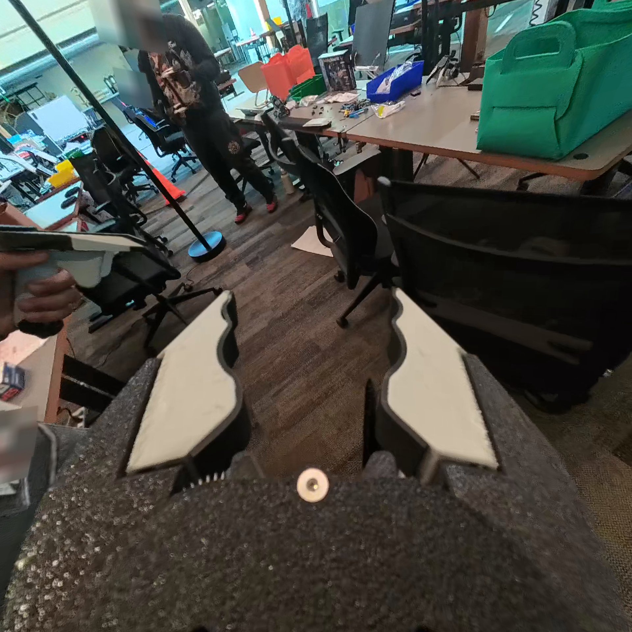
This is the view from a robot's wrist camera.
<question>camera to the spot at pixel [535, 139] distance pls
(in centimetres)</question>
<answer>I'd say 83.7cm.</answer>
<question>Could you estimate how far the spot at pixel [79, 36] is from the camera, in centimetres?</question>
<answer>Roughly 453.5cm from the viewpoint.</answer>
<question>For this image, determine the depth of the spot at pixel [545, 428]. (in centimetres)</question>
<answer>The depth is 99.9cm.</answer>
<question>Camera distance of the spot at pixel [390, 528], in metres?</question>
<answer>Roughly 0.046m from the viewpoint.</answer>
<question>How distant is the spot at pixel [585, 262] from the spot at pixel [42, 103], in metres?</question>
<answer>I'd say 8.056m.</answer>
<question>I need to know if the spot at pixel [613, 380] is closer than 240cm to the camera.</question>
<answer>yes</answer>
